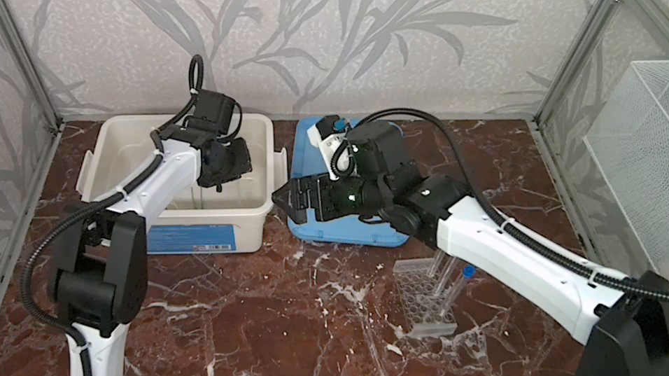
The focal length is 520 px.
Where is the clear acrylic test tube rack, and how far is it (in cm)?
(416, 281), 94.0 cm
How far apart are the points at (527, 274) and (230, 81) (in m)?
0.838
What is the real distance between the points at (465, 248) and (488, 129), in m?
0.749
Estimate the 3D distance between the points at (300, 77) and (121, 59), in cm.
40.7
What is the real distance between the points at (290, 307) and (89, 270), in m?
0.459
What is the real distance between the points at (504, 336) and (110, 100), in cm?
97.9
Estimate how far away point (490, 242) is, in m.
0.535
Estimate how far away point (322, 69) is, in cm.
118.2
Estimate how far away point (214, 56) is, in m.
1.149
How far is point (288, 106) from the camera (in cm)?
125.9
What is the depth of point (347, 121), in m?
0.732
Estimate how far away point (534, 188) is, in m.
1.115
